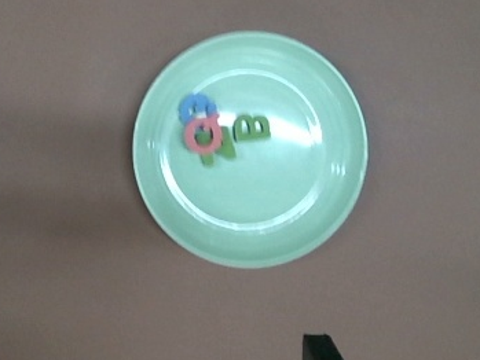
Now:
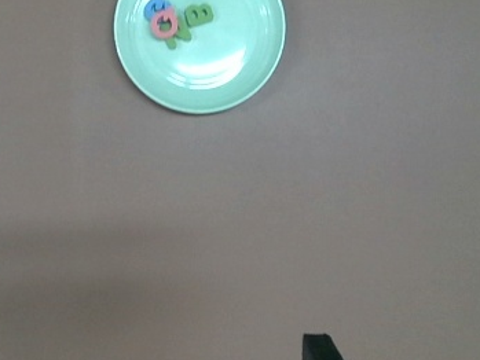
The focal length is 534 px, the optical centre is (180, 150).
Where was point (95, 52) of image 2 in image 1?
[103, 151]
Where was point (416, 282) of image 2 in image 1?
out of view
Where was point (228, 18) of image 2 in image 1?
[291, 140]
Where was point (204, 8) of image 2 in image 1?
[259, 121]
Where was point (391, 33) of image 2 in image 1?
out of view
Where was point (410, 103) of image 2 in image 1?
out of view
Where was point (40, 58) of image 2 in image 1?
[28, 144]
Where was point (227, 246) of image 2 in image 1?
out of view
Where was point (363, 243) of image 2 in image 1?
out of view
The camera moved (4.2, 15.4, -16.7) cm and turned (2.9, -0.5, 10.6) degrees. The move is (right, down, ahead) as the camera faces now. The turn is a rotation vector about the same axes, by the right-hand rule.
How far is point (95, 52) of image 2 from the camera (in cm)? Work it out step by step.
Match in image 1: (103, 151)
Lens distortion: small
Corrected for the turn = (103, 151) rotated by (-2.9, 0.5, -10.6) degrees = (112, 192)
Parallax in y = 192 - 52 = 140 px
Pixels from centre = 192 - 150 = 42 px
Depth = (focal length * move down - pixels from centre * move ahead) / parallax = (534 * 15.4 - 42 * (-16.7)) / 140 = (8223.6 - (-701.4)) / 140 = 8925 / 140 = 63.8 cm
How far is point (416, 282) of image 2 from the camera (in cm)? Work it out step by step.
Match in image 1: out of view, so can't triangulate
Estimated depth ≈ 63.6 cm
